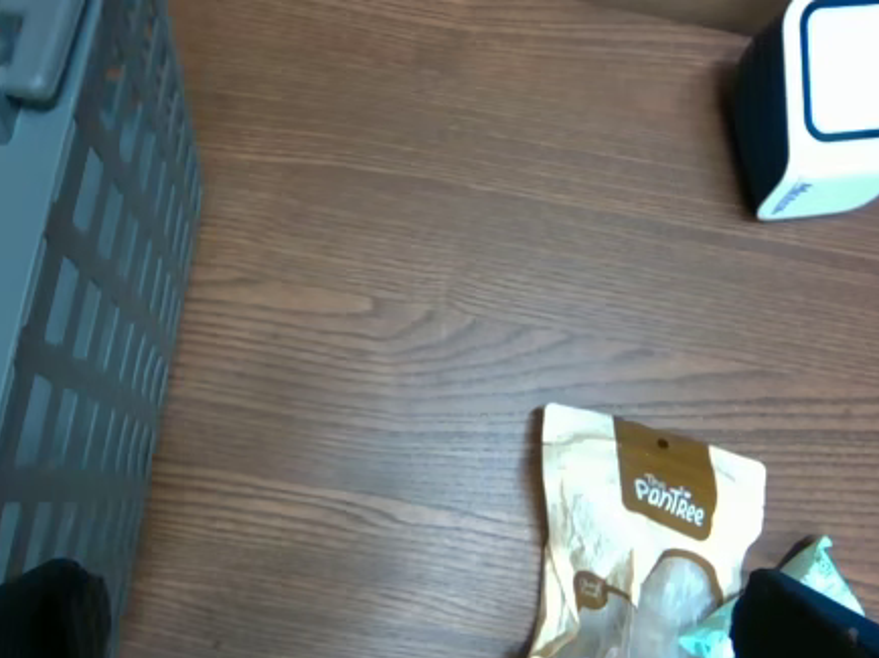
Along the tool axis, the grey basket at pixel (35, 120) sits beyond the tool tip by 92 millimeters.
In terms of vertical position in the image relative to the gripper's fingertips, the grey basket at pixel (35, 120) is further up.
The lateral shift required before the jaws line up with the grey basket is 88 millimeters to the left.
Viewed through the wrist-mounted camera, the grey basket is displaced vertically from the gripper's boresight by 57 millimeters up.
